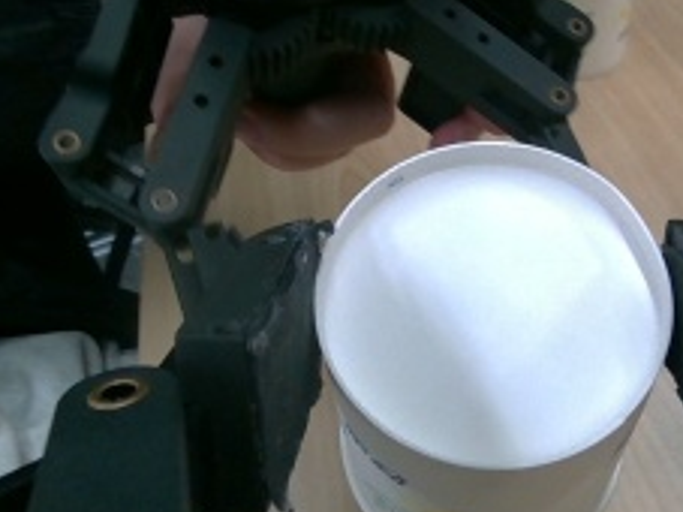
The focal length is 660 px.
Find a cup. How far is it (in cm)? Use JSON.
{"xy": [494, 305], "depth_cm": 9.2}
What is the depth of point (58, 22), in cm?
24.0
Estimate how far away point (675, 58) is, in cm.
38.3
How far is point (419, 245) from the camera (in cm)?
9.8
